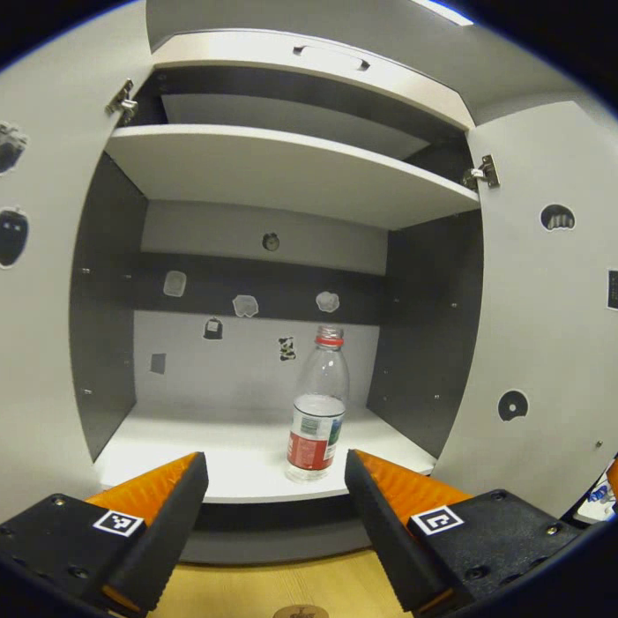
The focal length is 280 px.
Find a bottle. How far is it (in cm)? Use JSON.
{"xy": [324, 377], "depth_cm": 29.1}
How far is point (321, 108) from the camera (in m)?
0.352
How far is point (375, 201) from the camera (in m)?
0.410
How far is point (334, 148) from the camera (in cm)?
26.8
